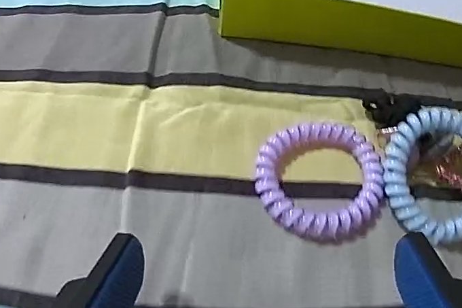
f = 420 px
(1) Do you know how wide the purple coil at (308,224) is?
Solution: ~5.2 centimeters
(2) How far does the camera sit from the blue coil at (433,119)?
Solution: ~16.3 centimeters
